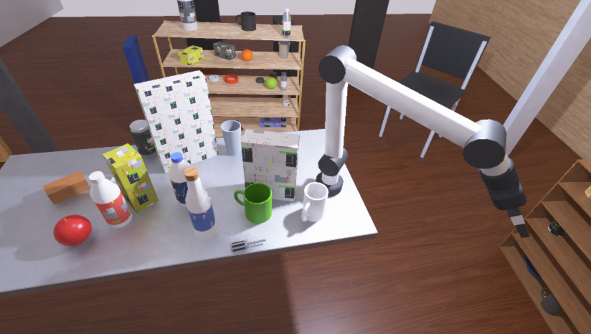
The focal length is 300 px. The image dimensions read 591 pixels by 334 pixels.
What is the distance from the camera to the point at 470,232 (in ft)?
6.207

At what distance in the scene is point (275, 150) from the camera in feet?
2.666

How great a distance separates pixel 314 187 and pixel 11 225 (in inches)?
33.03

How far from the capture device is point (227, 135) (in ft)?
3.337

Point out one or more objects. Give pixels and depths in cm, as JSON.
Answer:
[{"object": "bottle", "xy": [178, 177], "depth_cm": 82.7}, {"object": "box", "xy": [131, 177], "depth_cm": 80.9}, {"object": "mug", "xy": [256, 196], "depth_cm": 90.9}]

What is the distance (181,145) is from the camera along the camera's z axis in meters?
0.977

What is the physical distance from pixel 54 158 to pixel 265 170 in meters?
0.753

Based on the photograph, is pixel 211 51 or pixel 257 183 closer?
pixel 257 183

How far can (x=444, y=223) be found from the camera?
76.04 inches

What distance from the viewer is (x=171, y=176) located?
0.830m

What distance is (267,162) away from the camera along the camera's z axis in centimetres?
84.4

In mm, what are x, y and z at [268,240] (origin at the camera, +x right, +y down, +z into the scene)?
(-75, 203, 840)

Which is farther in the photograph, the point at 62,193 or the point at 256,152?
the point at 62,193

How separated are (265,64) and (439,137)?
164.9 centimetres

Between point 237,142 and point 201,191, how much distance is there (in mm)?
350

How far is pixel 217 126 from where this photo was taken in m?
2.267

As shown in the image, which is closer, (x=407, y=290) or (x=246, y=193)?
(x=246, y=193)

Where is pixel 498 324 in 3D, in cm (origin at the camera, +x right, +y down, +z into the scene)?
(100.2, 77.7, 149.3)
